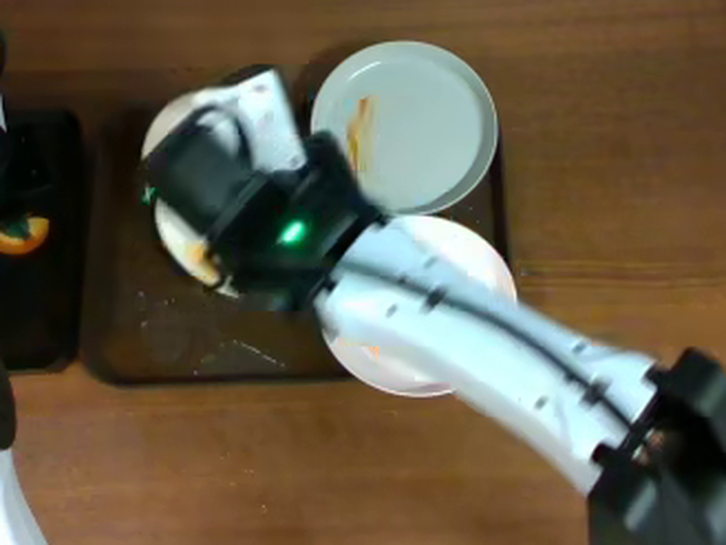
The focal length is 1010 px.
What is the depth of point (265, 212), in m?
0.61
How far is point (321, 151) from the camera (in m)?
0.71
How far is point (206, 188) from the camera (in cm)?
59.7
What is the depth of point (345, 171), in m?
0.72
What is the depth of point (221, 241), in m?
0.63
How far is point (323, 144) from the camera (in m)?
0.71
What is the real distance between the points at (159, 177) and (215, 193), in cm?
3.9
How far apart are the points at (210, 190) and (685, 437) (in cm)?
30.0
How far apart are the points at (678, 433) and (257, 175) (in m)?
0.28
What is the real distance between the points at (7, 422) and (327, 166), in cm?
27.8
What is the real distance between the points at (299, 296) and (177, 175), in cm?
10.8
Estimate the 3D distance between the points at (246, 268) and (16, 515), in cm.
20.5
